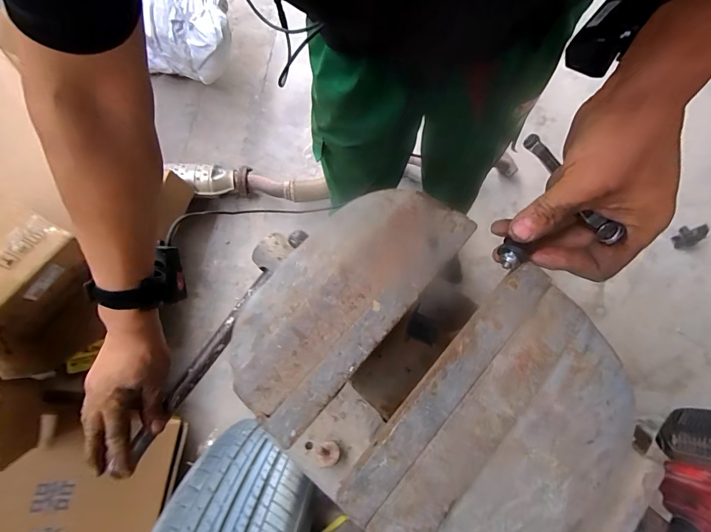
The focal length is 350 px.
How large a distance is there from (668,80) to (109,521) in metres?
1.28

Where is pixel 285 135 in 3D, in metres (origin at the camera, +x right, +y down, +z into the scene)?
(-0.268, -0.501, 1.363)

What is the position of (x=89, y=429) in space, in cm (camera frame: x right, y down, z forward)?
(-28.4, 17.5, 38.0)

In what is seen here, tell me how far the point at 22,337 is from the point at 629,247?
3.884 ft

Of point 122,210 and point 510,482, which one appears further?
point 122,210

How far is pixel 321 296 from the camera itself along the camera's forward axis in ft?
0.81

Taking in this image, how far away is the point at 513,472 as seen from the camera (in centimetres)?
22.6

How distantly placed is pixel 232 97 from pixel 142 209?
1.31 m

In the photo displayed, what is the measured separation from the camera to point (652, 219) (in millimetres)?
220

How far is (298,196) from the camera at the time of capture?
1213 millimetres

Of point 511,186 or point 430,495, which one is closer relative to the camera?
point 430,495

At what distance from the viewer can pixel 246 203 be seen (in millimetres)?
1332

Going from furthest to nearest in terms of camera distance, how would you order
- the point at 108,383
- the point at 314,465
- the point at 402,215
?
the point at 314,465 > the point at 108,383 > the point at 402,215

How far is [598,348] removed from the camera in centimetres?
24.5

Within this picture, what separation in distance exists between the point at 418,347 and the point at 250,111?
138.0cm

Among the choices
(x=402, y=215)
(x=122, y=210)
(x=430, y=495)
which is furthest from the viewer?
(x=122, y=210)

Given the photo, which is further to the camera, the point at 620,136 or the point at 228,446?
the point at 228,446

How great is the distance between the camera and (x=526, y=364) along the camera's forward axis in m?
0.23

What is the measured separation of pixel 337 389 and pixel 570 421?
0.16 metres

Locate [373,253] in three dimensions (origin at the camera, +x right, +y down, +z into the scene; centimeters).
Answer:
(1.3, -0.9, 25.6)

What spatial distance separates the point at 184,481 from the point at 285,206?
0.87 m

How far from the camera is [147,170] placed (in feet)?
1.10

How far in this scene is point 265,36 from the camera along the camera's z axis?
150.0 centimetres
